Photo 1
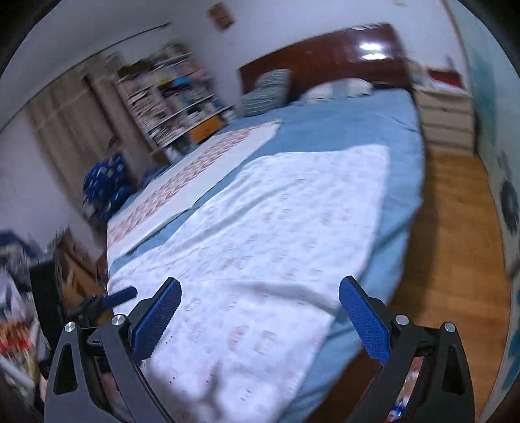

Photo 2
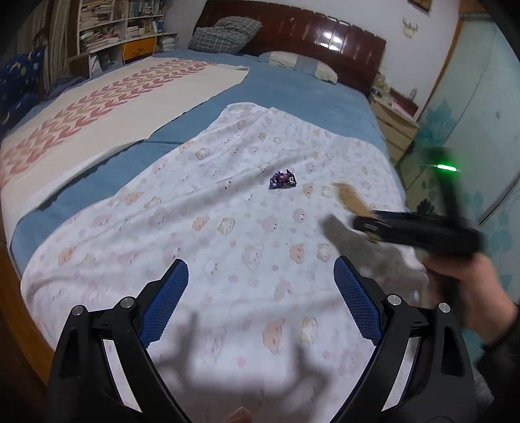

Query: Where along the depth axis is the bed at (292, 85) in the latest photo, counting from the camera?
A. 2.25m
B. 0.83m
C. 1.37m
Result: B. 0.83m
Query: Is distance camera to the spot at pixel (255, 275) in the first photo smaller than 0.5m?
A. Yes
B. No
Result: A. Yes
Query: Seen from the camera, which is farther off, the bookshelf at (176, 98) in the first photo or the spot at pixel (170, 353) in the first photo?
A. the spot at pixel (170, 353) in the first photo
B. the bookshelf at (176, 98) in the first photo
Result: B. the bookshelf at (176, 98) in the first photo
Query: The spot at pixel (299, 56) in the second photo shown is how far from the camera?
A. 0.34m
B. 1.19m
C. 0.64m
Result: B. 1.19m
